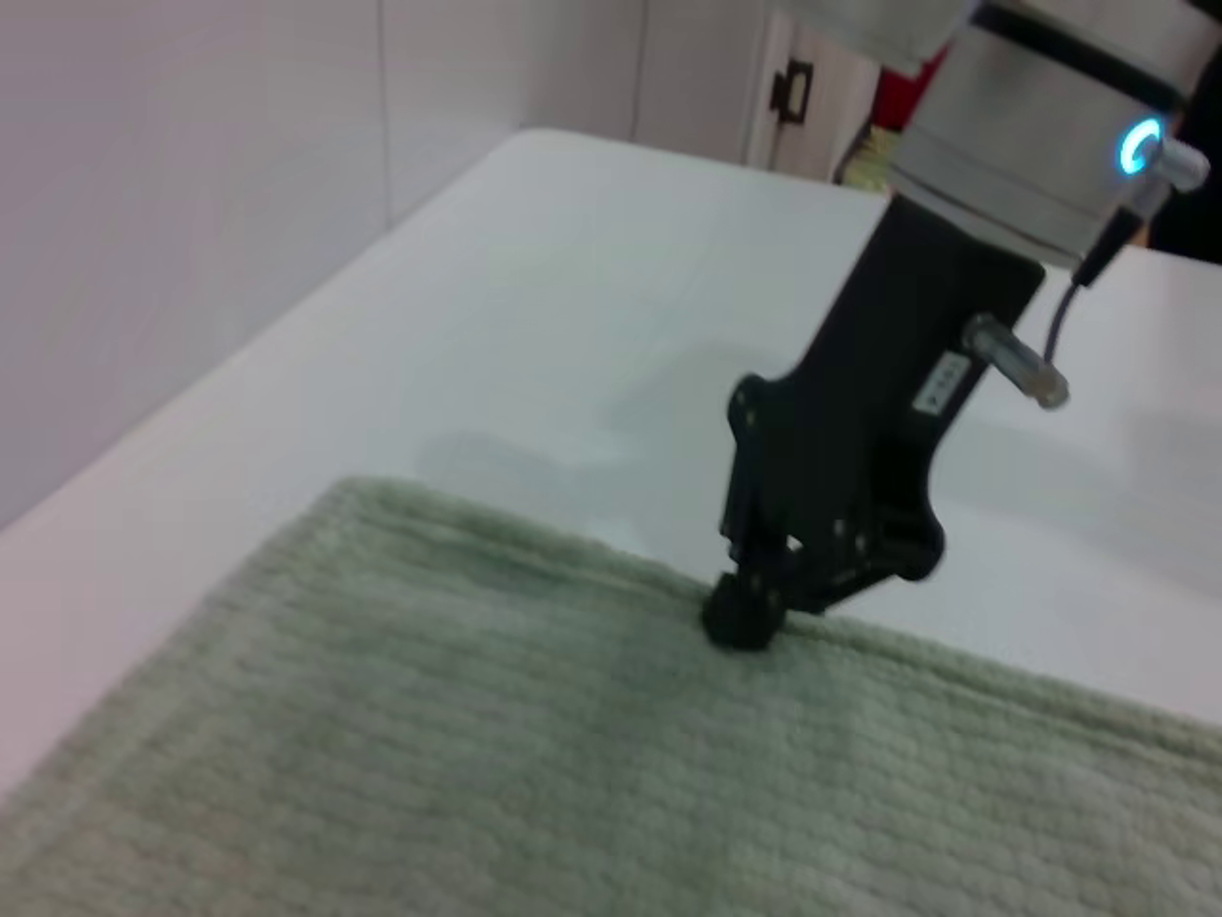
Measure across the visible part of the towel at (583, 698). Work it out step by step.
Actual span ≈ 29.3 cm
Opposite edges: (109, 698), (1106, 698)
Span in the image = 1106 - 109 = 997 px
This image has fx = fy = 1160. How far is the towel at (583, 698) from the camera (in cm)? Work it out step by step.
Distance = focal length · actual span / span in the image = 1160 · 29.3 / 997 = 34.1 cm
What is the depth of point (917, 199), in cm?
27.4
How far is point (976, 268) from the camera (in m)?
0.269
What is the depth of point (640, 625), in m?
0.368
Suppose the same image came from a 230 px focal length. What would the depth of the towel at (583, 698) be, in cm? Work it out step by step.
Distance = focal length · actual span / span in the image = 230 · 29.3 / 997 = 6.8 cm
